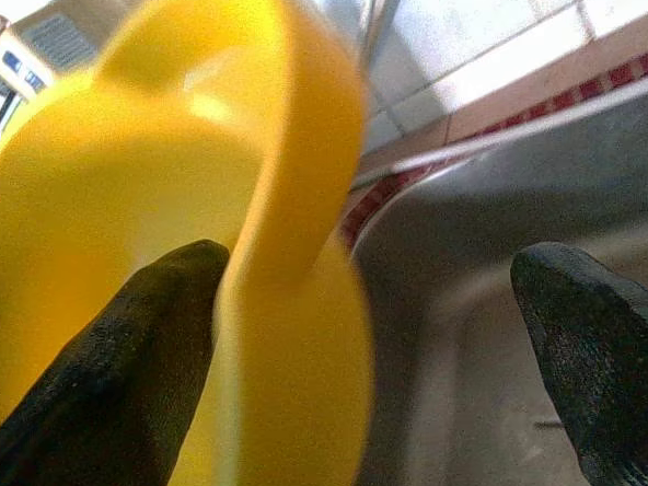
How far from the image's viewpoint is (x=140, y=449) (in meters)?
0.063

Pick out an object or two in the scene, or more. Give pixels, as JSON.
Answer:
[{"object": "bowl", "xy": [182, 194]}]

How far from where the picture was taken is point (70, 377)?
57 mm

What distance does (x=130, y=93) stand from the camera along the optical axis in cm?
8.7

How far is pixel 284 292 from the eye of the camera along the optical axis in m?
0.063

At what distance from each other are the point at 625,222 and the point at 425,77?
8.54 inches

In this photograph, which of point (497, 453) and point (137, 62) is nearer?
point (137, 62)

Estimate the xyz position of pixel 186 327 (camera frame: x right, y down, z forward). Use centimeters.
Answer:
(-2.3, 1.4, 7.5)

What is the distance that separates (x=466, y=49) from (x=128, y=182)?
1.203 ft

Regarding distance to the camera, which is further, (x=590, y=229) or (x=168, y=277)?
(x=590, y=229)

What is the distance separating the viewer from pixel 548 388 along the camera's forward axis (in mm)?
84

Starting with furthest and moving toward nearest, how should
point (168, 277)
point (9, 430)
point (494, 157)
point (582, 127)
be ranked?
point (494, 157)
point (582, 127)
point (168, 277)
point (9, 430)

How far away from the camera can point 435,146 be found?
1.334 feet

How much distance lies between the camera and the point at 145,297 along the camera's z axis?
70 millimetres

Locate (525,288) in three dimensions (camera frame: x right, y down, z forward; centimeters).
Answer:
(4.3, 1.0, 9.3)

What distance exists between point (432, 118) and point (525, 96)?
98mm

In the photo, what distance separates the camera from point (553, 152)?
1.101 feet

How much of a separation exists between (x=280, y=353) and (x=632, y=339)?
0.050 meters
